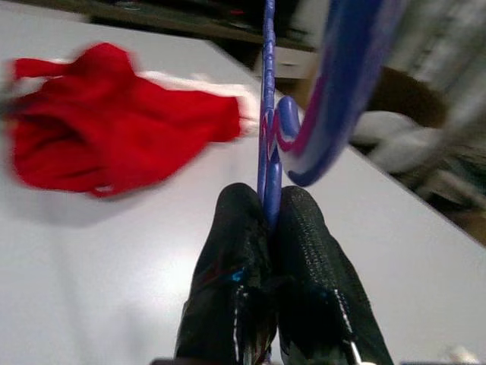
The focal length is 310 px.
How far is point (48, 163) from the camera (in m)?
0.302
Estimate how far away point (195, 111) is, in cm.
41.8
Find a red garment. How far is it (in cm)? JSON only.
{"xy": [103, 132], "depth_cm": 28.8}
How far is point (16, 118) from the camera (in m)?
0.312
